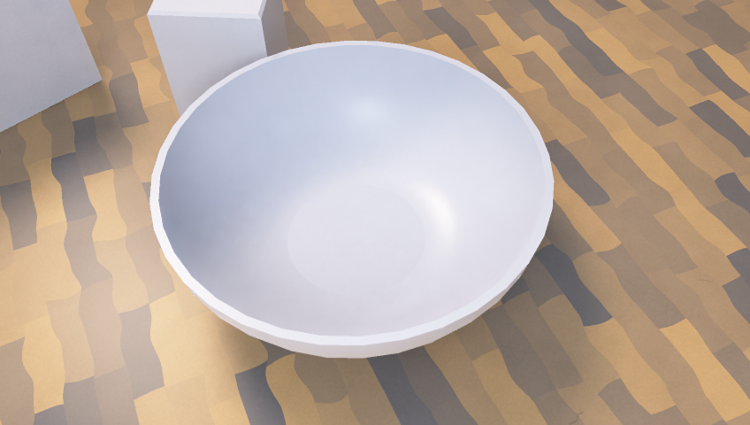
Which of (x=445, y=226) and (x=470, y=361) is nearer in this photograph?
(x=470, y=361)

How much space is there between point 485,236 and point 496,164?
0.031m

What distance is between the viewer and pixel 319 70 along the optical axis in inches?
11.58

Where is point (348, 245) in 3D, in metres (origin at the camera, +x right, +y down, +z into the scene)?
(-0.011, 0.014, 0.276)

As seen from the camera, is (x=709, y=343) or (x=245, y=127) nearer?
(x=709, y=343)

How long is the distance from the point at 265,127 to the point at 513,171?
0.108 meters

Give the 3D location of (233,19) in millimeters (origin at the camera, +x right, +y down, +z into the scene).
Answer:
(-59, -80, 280)

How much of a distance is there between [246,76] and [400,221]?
88 mm

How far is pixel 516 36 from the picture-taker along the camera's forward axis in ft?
1.201

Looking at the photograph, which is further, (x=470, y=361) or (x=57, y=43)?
(x=57, y=43)

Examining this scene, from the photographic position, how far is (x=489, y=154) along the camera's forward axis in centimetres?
27.9

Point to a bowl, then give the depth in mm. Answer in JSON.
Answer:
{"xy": [352, 197], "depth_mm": 292}

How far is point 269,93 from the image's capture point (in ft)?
0.951

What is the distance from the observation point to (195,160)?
26.8 centimetres

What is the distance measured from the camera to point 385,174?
29.9 cm

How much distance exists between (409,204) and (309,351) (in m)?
0.099

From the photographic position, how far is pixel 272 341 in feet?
0.686

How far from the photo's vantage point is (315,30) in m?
0.372
